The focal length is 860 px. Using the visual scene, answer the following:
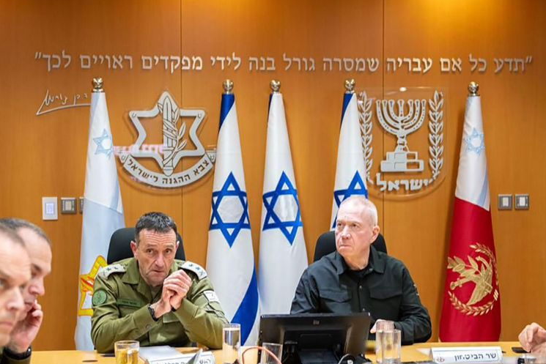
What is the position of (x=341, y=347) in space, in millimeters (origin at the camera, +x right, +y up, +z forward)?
(253, -608, 3124)

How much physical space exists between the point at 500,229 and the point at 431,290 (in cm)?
66

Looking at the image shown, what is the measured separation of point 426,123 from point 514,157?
692 millimetres

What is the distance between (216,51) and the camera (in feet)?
19.3

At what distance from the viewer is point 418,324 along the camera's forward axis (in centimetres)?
396

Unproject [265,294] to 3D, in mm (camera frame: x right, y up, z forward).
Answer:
(-49, -755, 5733)

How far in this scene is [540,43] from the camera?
246 inches

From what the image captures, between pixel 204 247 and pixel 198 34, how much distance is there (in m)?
1.46

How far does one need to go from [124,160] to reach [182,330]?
2.12 meters

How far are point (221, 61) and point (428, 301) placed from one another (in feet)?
7.33

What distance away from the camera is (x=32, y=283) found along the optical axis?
273cm

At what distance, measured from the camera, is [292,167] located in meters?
5.85

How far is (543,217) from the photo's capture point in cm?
622

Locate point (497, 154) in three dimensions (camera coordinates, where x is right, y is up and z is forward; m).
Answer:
(1.60, 0.20, 6.18)

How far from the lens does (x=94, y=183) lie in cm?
551

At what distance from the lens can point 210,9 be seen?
5.89 meters

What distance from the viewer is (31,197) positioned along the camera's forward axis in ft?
18.5

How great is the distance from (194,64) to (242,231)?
3.92 feet
